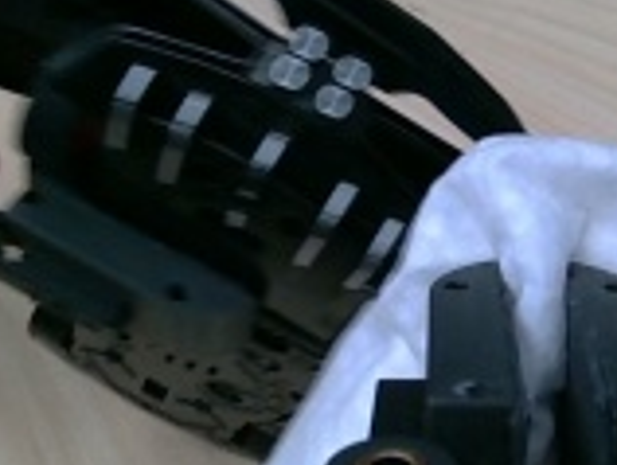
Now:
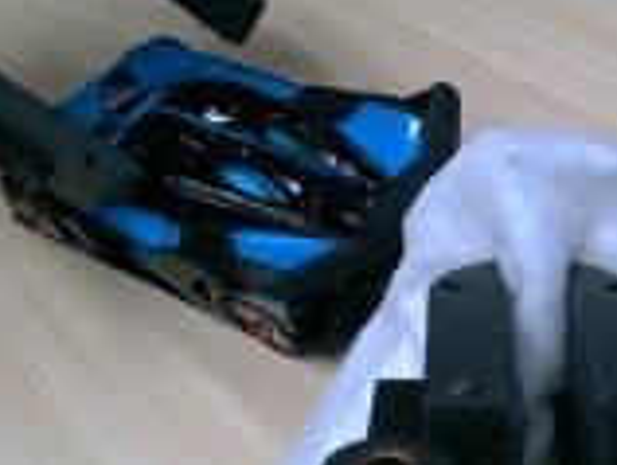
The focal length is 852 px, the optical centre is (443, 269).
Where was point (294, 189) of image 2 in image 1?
out of view
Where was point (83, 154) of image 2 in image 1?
moved
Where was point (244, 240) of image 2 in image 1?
out of view
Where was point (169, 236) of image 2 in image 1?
out of view
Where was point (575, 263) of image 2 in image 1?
moved
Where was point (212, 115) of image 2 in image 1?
hidden
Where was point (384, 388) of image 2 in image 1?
on the gripper
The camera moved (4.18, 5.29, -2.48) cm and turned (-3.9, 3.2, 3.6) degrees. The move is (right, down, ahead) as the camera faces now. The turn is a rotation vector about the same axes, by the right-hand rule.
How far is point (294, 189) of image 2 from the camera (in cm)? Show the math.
Match in image 1: out of view, so can't triangulate
Depth by eye ~ 20.0 cm
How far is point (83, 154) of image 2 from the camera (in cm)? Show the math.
Match in image 1: it moved, so can't triangulate
Depth by eye ~ 19.1 cm
